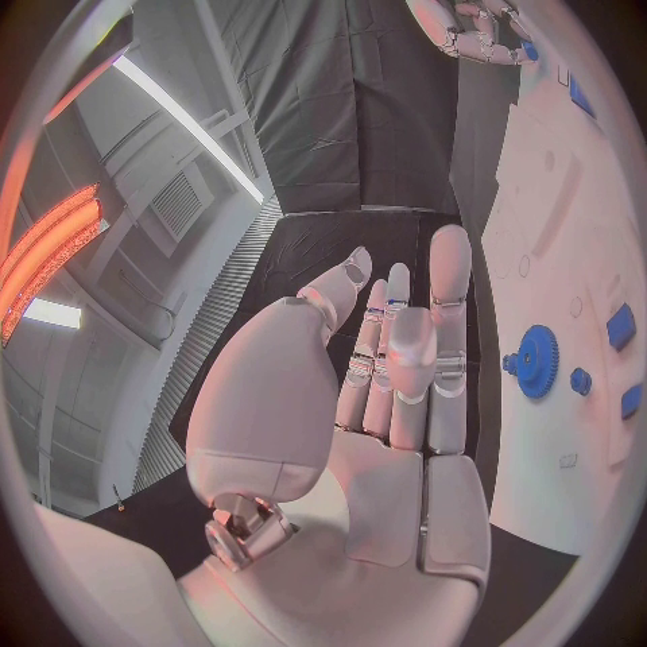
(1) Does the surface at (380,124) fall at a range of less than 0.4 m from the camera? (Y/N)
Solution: N
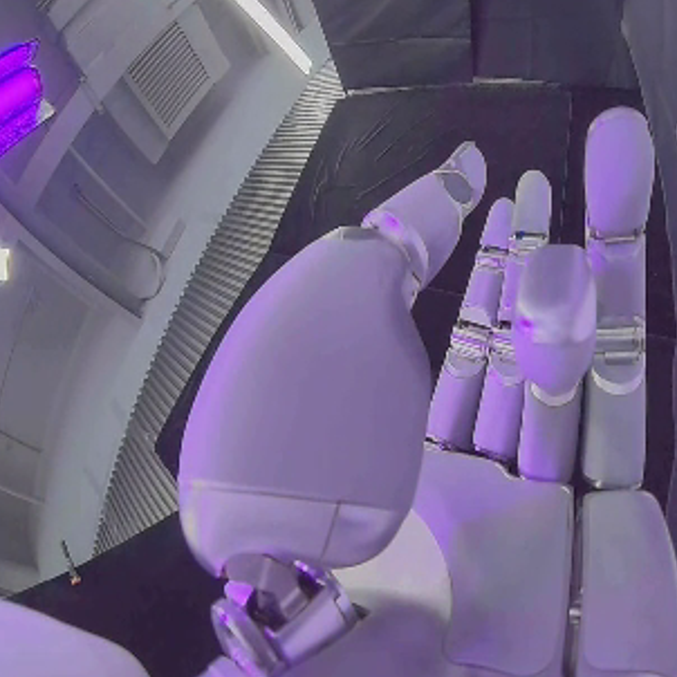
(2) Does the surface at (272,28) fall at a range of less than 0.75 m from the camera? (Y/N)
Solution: N
